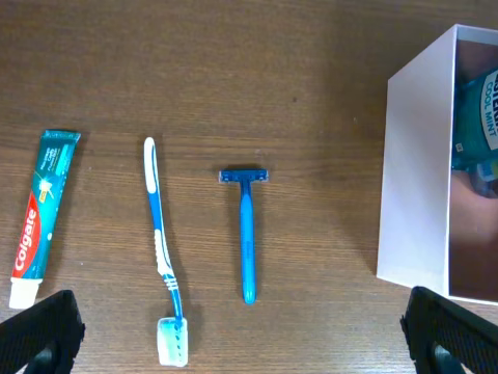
the toothpaste tube at pixel column 59, row 140 offset from the jaw tips along pointing direction: 20 cm
left or right from the fingertips to the toothbrush at pixel column 172, row 325: left
the blue razor at pixel column 250, row 176 from gripper fingertips: 20 cm
range to the toothbrush at pixel column 172, row 325: 27 cm
the toothpaste tube at pixel column 59, row 140 left-right relation to gripper: left
the toothbrush at pixel column 172, row 325 up/down from approach axis (gripper frame): down: 15 cm
